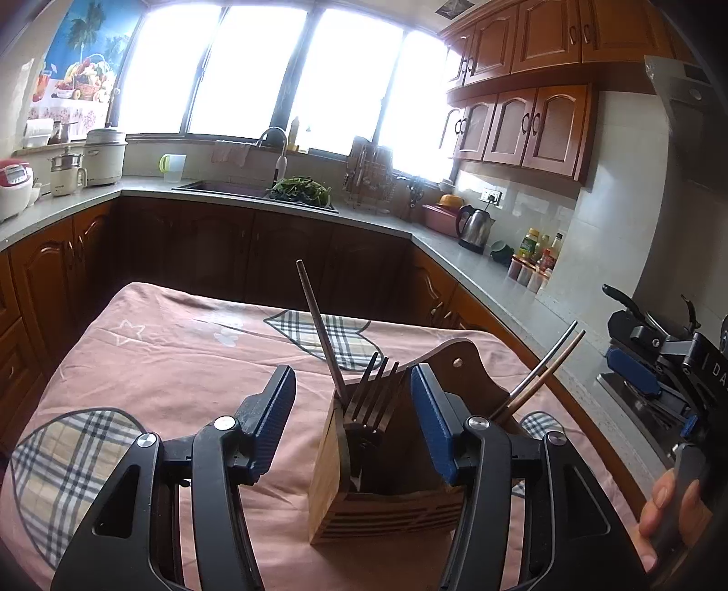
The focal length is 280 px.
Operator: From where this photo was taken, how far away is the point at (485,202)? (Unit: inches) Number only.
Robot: 60.2
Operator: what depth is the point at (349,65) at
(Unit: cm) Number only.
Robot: 143.5
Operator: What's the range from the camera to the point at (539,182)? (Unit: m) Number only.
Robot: 0.999
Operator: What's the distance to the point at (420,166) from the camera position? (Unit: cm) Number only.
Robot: 182.1
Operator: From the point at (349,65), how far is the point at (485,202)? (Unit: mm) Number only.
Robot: 1317
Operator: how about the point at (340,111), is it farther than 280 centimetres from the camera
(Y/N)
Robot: N
